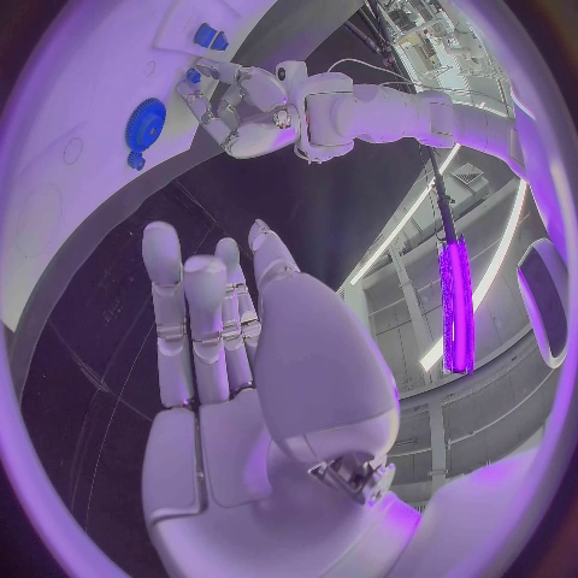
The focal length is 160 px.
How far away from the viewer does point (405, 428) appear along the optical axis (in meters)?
1.430

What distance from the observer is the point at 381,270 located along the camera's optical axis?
2.734 meters

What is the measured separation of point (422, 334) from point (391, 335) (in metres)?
0.794

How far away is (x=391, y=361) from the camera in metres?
2.092

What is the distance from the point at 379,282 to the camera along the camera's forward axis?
110.44 inches

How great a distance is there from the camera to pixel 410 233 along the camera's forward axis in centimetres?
262.3

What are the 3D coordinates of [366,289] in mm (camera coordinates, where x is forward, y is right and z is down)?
(2959, 1634, 18)

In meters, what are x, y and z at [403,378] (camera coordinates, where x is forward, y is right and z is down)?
(1.823, 1.729, 1.038)

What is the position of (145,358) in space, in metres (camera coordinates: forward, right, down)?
(0.526, -0.596, 0.241)

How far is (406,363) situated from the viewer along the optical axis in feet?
6.207

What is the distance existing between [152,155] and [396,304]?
3140 mm

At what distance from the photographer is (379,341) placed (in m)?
2.422

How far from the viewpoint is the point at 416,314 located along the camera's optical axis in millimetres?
1657

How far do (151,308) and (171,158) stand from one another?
58.8cm

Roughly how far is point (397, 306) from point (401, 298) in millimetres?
132

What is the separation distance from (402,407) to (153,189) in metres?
2.086

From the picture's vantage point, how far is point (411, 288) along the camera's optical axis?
1839 millimetres
